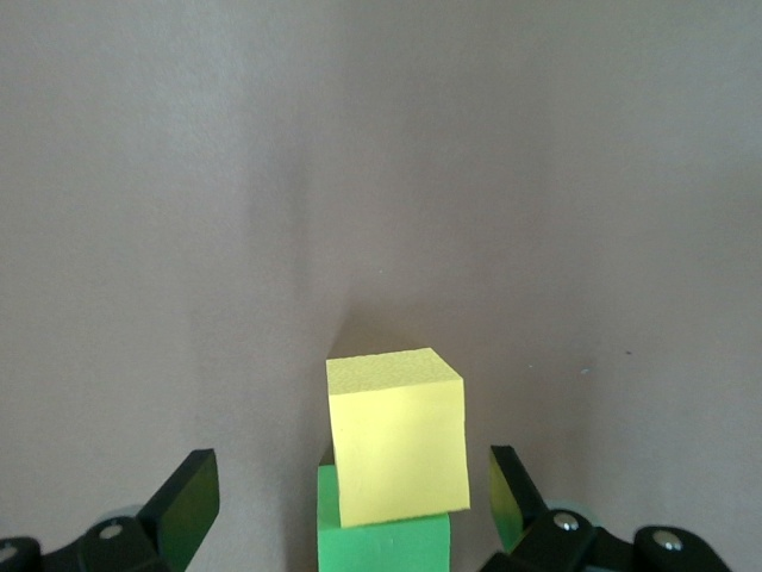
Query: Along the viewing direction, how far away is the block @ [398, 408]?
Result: Approximately 0.186 metres.
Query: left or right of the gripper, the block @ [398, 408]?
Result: Right.
